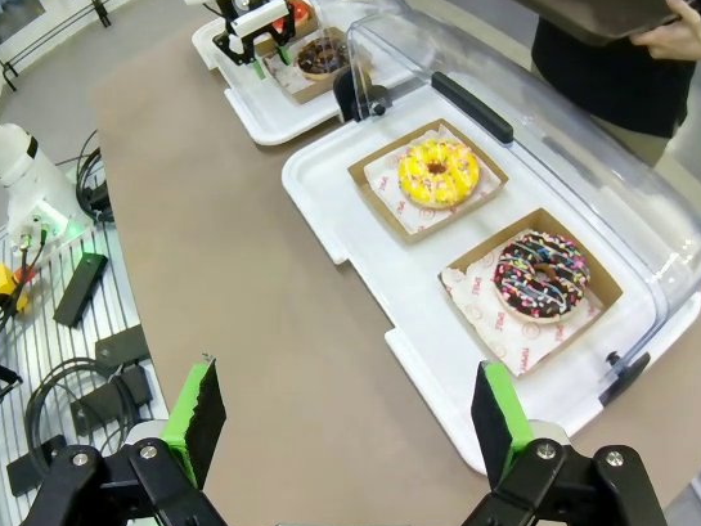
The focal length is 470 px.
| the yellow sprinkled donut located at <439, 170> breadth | 0.093 metres |
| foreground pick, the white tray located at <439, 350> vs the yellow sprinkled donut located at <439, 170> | the white tray |
